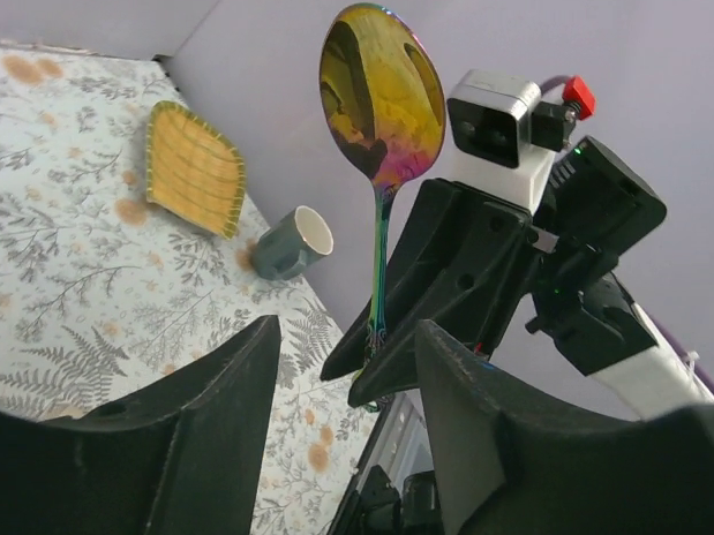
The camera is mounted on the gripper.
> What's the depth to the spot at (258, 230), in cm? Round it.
76 centimetres
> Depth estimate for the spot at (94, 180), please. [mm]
534 millimetres
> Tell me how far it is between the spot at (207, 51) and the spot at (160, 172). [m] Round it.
0.30 metres
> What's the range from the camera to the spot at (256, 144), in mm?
797 millimetres
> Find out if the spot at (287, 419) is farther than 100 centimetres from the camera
No
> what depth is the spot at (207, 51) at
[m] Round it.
0.77 metres
